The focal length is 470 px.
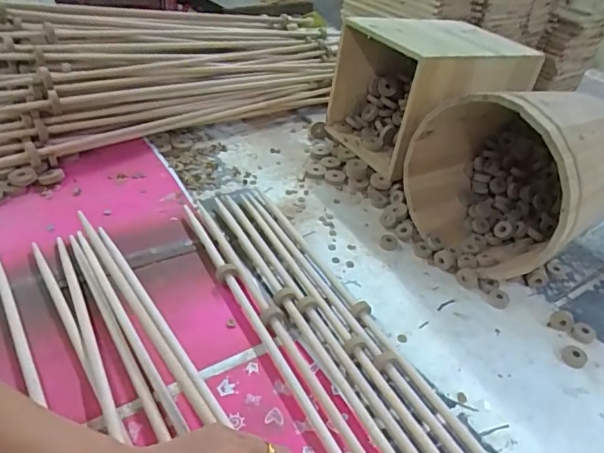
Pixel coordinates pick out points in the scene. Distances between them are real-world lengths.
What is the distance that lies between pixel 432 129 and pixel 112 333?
17.75 inches

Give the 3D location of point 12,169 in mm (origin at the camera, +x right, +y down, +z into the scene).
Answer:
(-417, -82, 702)

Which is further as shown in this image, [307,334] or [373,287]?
[373,287]

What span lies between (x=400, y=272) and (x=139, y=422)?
349 millimetres

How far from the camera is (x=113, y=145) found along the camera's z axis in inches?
30.65

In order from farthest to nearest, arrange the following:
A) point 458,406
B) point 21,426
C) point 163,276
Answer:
point 163,276 > point 458,406 > point 21,426

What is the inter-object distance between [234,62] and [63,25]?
0.291 metres

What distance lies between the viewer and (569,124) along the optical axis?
51.8 cm

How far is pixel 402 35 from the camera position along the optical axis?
774 mm

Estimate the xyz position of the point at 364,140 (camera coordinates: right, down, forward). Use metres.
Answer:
(0.110, -0.150, 0.818)

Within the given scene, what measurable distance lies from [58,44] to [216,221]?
0.414 m

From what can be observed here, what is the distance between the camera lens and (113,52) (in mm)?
825

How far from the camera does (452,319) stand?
21.78 inches

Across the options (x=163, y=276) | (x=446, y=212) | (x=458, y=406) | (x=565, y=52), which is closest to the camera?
(x=458, y=406)

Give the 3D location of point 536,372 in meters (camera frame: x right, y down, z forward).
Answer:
(0.254, 0.158, 0.497)

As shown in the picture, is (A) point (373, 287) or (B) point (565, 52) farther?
(B) point (565, 52)

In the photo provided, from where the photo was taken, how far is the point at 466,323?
549mm

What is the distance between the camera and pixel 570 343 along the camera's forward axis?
1.738 ft

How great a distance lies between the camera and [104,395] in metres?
0.446

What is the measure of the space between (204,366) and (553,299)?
0.435 metres

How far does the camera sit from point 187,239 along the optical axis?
633 mm

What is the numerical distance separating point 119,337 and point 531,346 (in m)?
0.450
